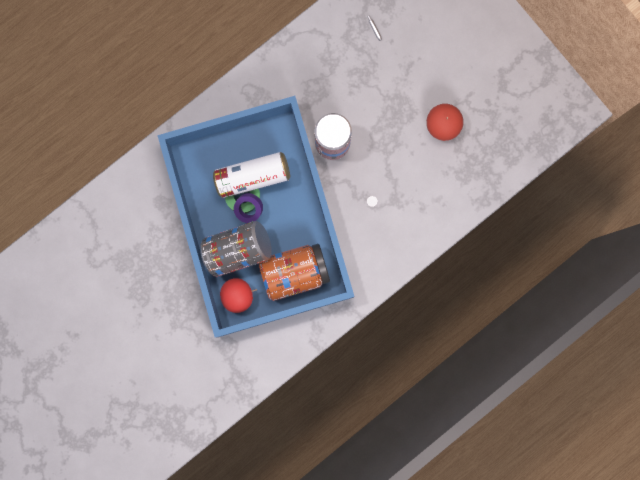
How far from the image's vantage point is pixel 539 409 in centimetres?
277.0

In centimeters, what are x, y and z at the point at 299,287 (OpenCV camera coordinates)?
(-3.7, 8.5, 192.6)

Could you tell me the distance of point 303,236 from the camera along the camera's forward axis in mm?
1998

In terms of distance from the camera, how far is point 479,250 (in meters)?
2.804

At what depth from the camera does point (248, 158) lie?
201.1cm

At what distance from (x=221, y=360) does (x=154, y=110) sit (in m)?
1.056

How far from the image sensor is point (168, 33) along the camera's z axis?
2.854m

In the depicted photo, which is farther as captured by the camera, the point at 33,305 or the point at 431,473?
the point at 431,473

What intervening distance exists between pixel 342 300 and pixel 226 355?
9.44 inches

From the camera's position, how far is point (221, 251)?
189.9 centimetres

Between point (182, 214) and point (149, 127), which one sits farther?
point (149, 127)

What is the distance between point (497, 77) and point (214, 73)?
1034mm

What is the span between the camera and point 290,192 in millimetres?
2005

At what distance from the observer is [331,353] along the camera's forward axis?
2784 mm

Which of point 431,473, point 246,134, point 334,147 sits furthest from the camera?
point 431,473

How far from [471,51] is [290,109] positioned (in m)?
0.361

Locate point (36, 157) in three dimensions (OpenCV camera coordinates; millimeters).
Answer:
(-747, -217, 2828)
